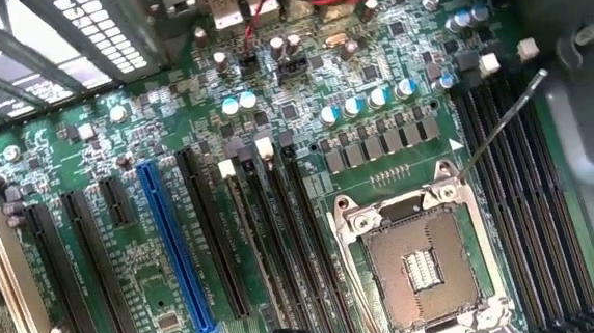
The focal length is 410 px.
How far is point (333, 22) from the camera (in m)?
0.21
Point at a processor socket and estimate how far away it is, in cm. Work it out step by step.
Pixel: (428, 273)
Edge pixels: (354, 293), (492, 246)
Size in the image = sqrt((492 - 354)^2 + (293 - 246)^2) = 146 px
True size ≈ 7.7 cm
Depth = focal length * true size / size in the image = 410 * 7.7 / 146 = 21.6 cm
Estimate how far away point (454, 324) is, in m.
0.21
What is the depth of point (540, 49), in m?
0.20
